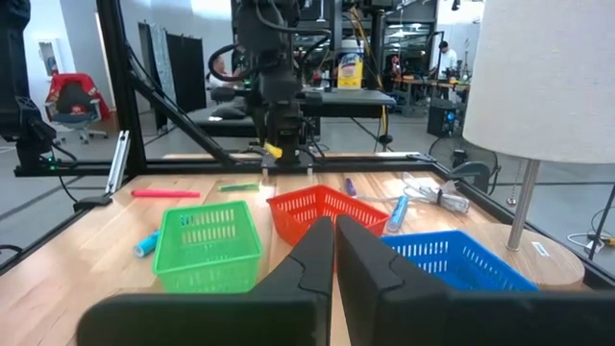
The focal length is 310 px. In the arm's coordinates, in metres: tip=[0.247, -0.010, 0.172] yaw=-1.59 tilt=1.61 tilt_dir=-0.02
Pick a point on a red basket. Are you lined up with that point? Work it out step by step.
Red basket: at (314, 202)
Spot straight below the gripper: below the picture
Error right in the picture ≈ 0.009 m
Error up in the picture ≈ 0.382 m
Picture right, in the arm's axes = (cos(yaw), sin(yaw)) = (cos(-1.59), sin(-1.59)) = (-0.019, -1.000)
Picture up, in the arm's axes = (-sin(yaw), cos(yaw)) = (1.000, -0.019)
Move = error right × picture right + error up × picture up = 0.009 × (-0.019, -1.000) + 0.382 × (1.000, -0.019) = (0.382, -0.016) m
Target = tip + move = (0.247, -0.010) + (0.382, -0.016) = (0.629, -0.026) m
Length of the move = √(0.382² + (-0.016)²) = 0.382 m
Lined up (within 0.02 m)? 0.382 ≥ 0.02, so no
